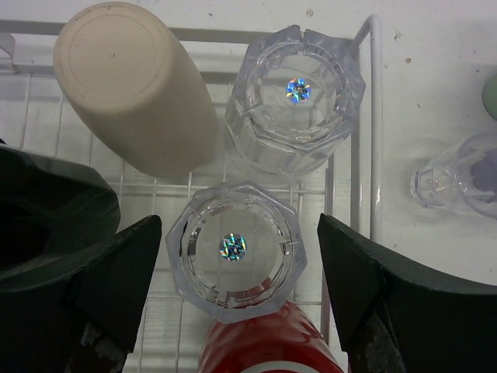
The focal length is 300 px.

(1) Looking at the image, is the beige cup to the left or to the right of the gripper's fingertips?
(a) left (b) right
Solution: (a)
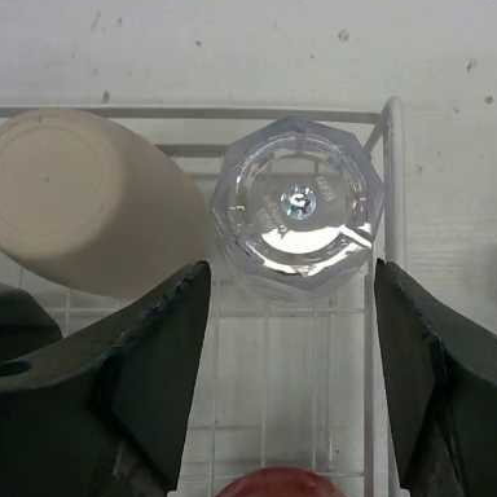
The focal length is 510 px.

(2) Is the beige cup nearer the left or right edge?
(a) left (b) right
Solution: (a)
